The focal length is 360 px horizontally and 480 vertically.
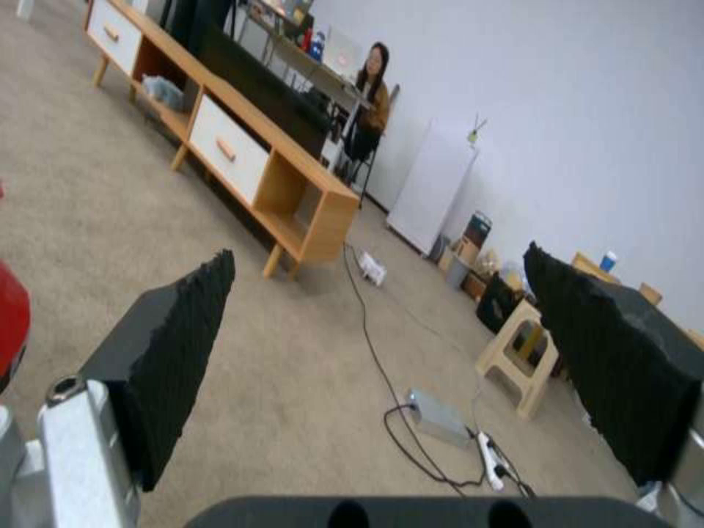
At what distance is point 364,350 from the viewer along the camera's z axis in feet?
5.084

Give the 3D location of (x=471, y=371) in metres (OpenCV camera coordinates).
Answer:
(0.698, 0.466, 2.112)

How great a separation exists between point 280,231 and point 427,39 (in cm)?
337.4

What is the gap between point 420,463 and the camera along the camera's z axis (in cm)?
117.9

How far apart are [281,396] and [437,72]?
148.77 inches

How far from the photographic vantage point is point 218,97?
1.629 metres

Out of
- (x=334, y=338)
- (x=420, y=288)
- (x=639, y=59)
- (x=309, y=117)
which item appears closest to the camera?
(x=334, y=338)

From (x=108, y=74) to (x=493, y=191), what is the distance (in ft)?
11.602

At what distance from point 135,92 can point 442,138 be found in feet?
8.717

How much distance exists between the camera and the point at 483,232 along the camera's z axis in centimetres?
345.6

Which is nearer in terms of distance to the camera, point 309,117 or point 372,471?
point 372,471

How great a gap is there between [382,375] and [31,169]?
4.326 feet

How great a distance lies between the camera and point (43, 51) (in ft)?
6.216

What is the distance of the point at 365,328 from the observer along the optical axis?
5.637 feet

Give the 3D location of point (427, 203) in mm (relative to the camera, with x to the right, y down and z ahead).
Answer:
(777, -489, 3715)

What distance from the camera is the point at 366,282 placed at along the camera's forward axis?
2197 mm

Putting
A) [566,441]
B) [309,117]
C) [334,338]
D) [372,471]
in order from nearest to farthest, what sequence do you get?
[372,471]
[334,338]
[309,117]
[566,441]

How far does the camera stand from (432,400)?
1435 mm

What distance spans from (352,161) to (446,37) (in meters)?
1.753

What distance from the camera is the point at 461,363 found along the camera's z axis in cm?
212.9

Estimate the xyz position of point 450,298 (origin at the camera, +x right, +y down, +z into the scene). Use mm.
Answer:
(874, 213, 3206)

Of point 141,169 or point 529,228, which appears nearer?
point 141,169

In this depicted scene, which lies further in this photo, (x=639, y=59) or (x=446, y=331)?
(x=639, y=59)
